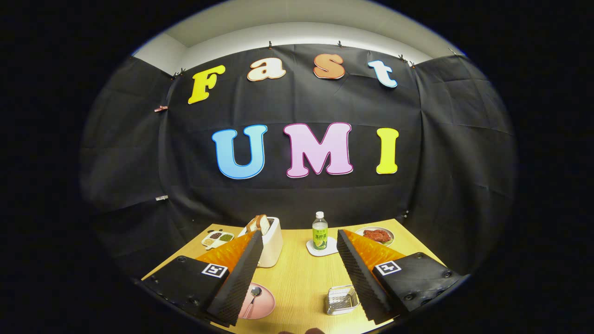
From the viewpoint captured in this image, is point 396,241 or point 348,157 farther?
point 348,157

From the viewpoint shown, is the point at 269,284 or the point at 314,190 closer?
the point at 269,284

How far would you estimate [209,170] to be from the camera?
819 mm

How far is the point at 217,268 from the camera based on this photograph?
0.206 ft

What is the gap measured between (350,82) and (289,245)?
1.076 meters

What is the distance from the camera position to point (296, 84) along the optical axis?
72.8cm

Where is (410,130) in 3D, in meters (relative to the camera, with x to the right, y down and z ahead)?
(0.715, -0.322, 0.761)

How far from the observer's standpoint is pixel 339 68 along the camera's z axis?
701mm

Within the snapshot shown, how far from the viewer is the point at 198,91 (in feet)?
2.395

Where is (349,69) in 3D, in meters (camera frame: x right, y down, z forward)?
(0.306, -0.748, 0.699)

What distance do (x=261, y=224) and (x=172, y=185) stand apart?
0.819 m

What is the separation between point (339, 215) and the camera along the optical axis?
0.852 metres

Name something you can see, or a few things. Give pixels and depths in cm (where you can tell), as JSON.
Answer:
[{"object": "square wire cutlery holder", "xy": [342, 299]}, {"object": "white toaster", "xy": [271, 243], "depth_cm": 48.4}, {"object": "round pink plate", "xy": [262, 304]}, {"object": "green-labelled clear bottle", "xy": [319, 231]}, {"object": "pale wooden table", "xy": [301, 273], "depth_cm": 43.2}]

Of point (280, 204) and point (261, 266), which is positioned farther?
point (280, 204)

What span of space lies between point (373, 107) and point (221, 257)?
967mm

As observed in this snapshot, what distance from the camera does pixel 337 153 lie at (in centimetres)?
79.0

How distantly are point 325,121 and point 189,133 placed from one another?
87.4cm

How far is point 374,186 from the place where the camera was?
2.697 ft
